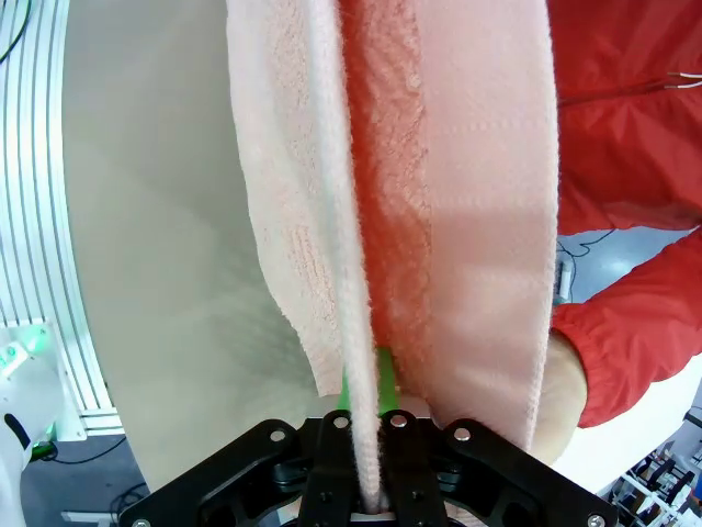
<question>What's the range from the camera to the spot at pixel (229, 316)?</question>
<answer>503mm.</answer>
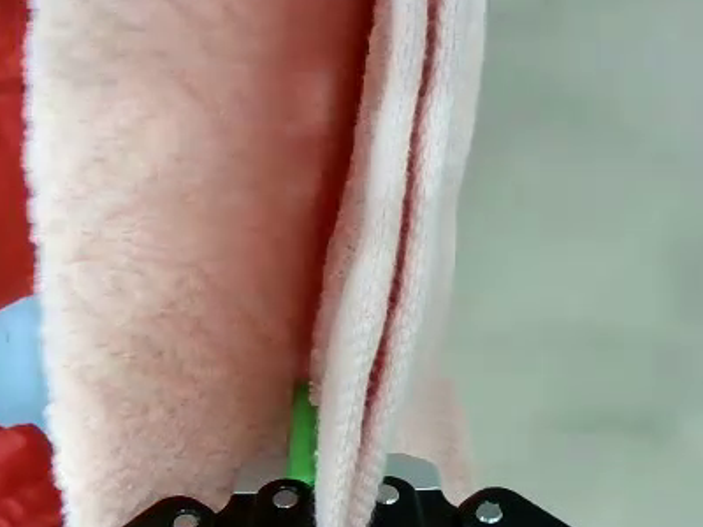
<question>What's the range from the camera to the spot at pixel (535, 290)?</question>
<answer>528mm.</answer>
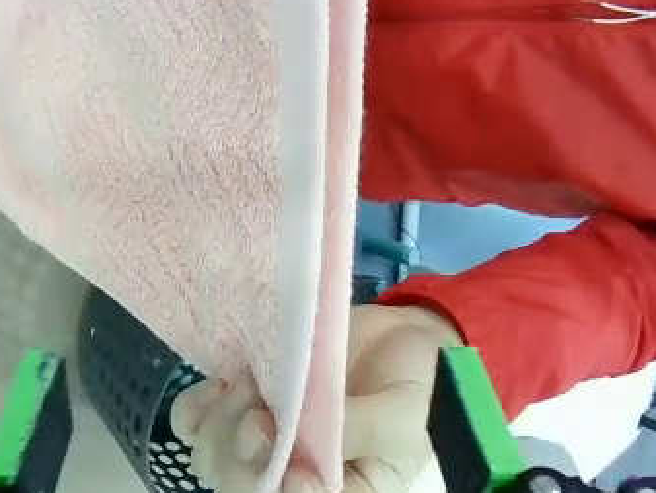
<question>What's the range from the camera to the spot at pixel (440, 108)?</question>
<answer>587mm.</answer>
